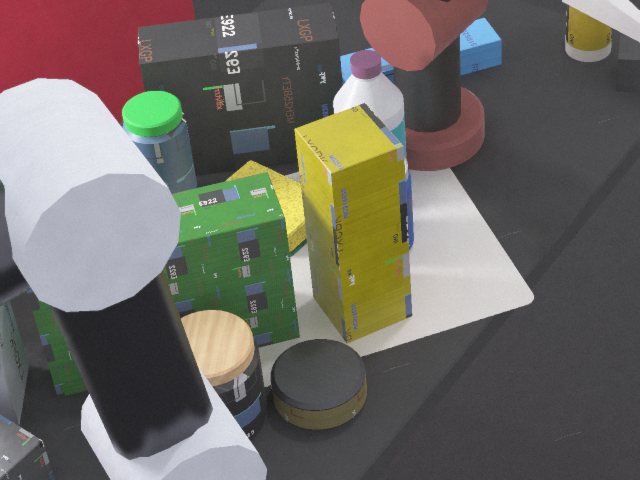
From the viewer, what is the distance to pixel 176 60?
153.0 centimetres

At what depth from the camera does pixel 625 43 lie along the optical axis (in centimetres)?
167.3

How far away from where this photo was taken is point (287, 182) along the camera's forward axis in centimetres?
156.9

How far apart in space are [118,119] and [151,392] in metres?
1.122

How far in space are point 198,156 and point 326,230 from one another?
29.3cm

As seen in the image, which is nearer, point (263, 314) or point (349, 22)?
point (263, 314)

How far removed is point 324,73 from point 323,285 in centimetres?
24.4

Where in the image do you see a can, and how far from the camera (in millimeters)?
(319,384), 1358 millimeters

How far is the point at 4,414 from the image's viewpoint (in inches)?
54.52

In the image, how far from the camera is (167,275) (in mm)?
1352

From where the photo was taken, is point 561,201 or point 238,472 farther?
point 561,201

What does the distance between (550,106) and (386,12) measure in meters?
0.265

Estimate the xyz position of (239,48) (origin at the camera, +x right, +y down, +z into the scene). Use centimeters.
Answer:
(-8.0, -19.0, 153.3)

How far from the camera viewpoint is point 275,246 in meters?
1.364

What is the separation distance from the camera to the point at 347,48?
1779 mm

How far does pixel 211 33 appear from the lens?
1556 millimetres

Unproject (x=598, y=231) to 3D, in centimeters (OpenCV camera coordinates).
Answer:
(49.7, -1.5, 275.4)

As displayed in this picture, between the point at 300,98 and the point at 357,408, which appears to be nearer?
the point at 357,408
